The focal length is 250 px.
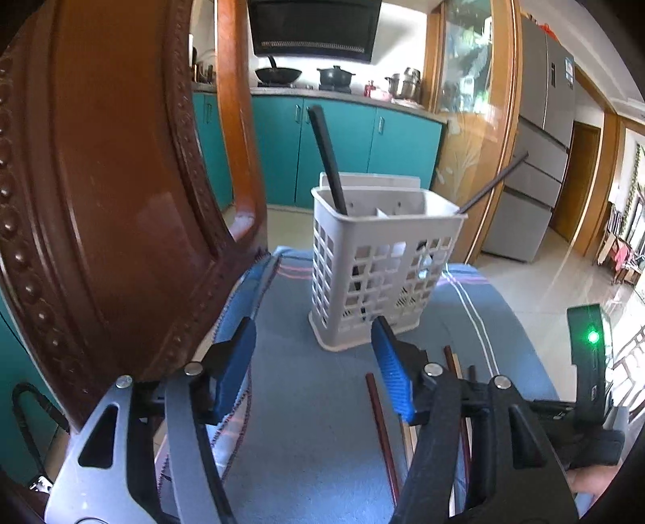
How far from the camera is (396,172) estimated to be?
53.99 inches

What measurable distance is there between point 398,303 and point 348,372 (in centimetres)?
8.7

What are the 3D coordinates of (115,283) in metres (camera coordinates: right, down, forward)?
(-0.102, 0.012, 0.098)

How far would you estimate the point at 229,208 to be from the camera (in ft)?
5.067

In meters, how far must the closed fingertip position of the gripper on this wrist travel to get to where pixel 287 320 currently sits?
0.146

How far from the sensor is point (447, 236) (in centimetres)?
20.6

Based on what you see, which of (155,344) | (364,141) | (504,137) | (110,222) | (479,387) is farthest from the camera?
(364,141)

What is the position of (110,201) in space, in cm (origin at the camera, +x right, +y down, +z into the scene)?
(-10.3, -3.0, 9.3)

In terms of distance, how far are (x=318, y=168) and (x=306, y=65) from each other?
0.880m

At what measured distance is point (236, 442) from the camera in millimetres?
150

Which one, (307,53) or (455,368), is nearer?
(455,368)

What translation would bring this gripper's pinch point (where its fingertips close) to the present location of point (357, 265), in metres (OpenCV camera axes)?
(0.036, -0.030, 0.063)

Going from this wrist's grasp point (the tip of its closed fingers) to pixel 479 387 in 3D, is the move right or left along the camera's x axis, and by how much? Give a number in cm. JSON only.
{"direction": "right", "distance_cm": 5.6}

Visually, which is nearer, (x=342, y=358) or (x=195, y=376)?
(x=195, y=376)

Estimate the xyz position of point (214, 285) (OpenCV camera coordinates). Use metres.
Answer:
(-0.083, 0.022, 0.199)

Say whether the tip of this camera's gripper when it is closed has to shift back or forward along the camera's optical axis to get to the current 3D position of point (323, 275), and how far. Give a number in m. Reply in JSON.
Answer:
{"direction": "forward", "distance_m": 0.090}

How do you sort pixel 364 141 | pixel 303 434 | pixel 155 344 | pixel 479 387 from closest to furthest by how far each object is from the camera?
pixel 479 387, pixel 155 344, pixel 303 434, pixel 364 141

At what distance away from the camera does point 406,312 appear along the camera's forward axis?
256 mm

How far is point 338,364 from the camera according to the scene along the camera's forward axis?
0.235m

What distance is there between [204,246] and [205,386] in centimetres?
14.2

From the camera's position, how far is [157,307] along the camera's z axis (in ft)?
0.433

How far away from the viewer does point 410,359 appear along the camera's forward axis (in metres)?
0.079

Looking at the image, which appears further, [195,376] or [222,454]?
[222,454]

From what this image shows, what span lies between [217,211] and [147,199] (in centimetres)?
7.6

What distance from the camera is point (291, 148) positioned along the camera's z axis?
1359 mm

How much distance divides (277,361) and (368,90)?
182.3cm

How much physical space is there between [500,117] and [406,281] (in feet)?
3.303
